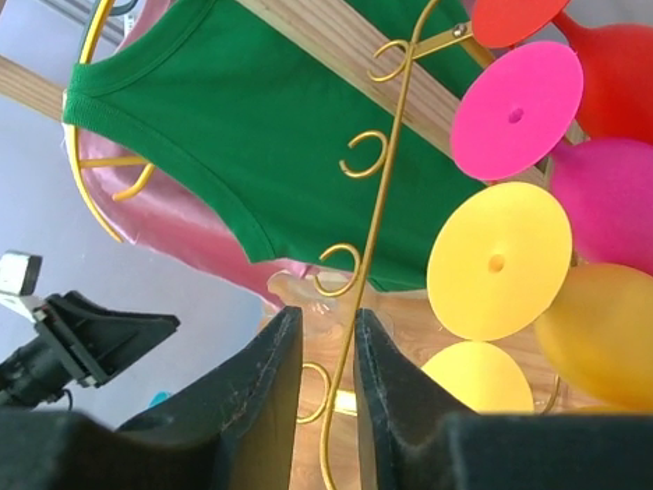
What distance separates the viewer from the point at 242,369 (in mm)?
98

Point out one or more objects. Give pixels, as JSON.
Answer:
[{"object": "gold wire wine glass rack", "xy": [384, 182]}]

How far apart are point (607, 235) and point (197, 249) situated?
14.95 inches

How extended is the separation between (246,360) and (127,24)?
0.417 metres

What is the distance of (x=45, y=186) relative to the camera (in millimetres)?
861

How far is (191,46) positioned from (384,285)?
1.076 ft

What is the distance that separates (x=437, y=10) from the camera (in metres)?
0.479

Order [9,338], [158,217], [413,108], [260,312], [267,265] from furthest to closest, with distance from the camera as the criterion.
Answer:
1. [260,312]
2. [9,338]
3. [267,265]
4. [158,217]
5. [413,108]

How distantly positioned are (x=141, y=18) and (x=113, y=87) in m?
0.066

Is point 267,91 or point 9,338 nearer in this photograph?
point 267,91

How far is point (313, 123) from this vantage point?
47.9cm

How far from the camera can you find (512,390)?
0.205 m

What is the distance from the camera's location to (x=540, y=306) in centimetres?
21.3

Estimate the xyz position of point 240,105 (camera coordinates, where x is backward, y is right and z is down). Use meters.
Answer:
(-0.447, -0.070, -0.114)

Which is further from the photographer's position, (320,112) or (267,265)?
(267,265)

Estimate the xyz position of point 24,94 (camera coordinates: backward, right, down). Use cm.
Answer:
(-74.5, -40.6, -20.3)

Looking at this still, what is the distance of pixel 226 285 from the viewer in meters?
1.050

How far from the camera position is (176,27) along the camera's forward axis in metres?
0.402
